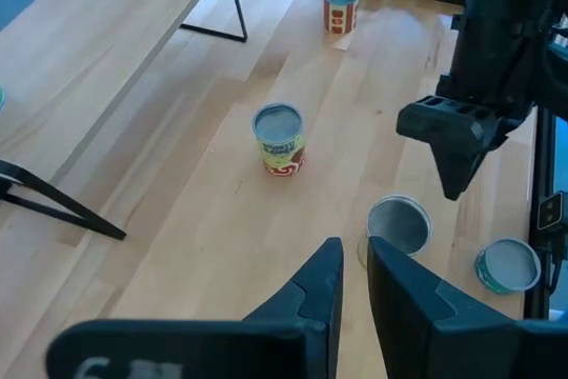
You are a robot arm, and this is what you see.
Compared with the jaws, is the black frame rail located at (2, 174) on the left or the right?
A) right B) left
B)
How far is the yellow-green can located at (278, 119) from the end effector fingertips?
A) 24.4 inches B) 14.1 inches
B)
